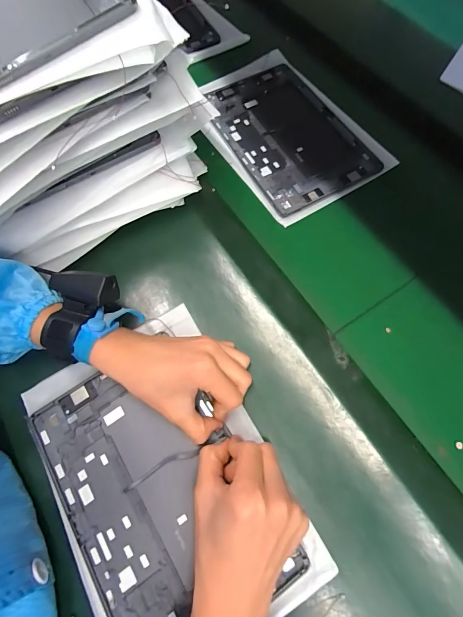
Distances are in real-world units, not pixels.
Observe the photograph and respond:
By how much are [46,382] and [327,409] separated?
0.300 meters

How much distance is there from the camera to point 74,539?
0.320m

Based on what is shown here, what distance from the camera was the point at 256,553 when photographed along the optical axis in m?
0.267

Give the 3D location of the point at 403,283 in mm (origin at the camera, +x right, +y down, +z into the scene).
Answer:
(203, -32, 409)

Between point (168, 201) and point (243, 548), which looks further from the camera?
point (168, 201)

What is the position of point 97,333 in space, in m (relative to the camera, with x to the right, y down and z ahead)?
(-0.129, 0.022, 0.318)

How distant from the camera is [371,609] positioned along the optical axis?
12.42 inches

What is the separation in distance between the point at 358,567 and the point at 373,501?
54mm

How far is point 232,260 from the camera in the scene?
0.413 meters

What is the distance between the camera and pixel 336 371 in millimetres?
367

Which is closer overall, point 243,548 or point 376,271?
point 243,548

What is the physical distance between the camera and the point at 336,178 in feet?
1.497

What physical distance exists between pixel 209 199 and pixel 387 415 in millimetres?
317

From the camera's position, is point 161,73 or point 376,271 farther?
point 376,271

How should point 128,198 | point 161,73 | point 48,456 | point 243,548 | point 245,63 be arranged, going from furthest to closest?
point 245,63 > point 128,198 > point 48,456 > point 161,73 > point 243,548

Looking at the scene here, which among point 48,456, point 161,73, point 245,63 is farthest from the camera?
point 245,63

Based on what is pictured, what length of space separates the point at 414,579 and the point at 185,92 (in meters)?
0.489

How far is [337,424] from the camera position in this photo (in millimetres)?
352

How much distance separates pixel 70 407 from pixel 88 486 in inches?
3.09

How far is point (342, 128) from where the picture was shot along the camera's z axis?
48.4cm

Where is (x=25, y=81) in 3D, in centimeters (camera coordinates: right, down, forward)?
(-16.4, -18.1, 24.2)

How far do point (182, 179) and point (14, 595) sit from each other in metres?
0.399

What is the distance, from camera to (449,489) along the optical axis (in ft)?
1.139
